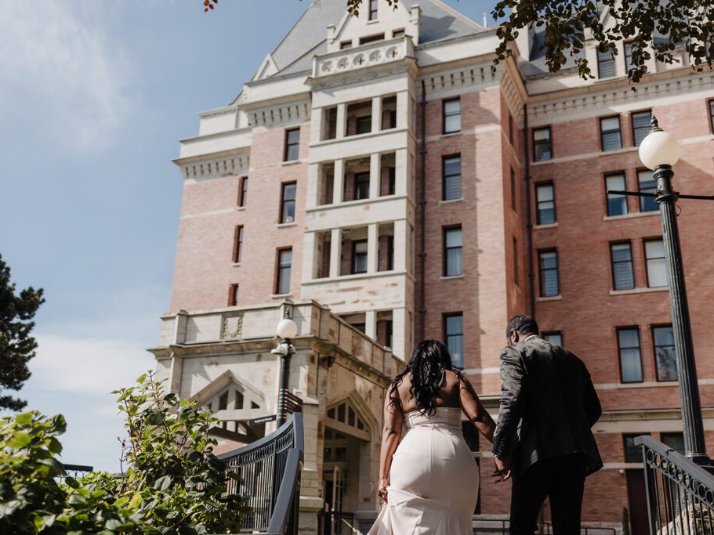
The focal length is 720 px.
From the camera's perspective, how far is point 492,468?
82.8 ft

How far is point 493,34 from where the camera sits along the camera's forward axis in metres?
30.2

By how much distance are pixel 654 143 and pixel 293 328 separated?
850 centimetres

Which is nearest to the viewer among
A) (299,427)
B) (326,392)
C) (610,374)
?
(299,427)

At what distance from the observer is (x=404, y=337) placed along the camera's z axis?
26535 mm

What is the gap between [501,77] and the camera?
2957 cm

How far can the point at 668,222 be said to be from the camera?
8124 millimetres

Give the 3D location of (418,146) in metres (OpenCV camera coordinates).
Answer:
(2.61, -5.18, 30.70)

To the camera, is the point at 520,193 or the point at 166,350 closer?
the point at 166,350

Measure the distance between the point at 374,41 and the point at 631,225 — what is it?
44.9ft

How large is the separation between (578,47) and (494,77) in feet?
68.8

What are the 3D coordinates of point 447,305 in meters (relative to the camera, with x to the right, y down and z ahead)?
(3.51, 1.48, 27.77)

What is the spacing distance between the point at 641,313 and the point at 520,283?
4750 millimetres

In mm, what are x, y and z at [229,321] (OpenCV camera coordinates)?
(-3413, 1445, 19259)

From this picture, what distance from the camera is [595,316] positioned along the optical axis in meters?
28.1

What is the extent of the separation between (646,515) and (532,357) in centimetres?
2266

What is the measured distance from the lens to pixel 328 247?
30150 mm

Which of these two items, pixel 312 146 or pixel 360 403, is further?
pixel 312 146

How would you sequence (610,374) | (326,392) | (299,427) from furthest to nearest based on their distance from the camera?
(610,374)
(326,392)
(299,427)

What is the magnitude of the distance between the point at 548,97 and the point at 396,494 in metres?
29.6

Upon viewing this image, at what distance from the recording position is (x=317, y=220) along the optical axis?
29.7 m

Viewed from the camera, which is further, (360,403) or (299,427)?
(360,403)

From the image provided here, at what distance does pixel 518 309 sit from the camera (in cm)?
2860
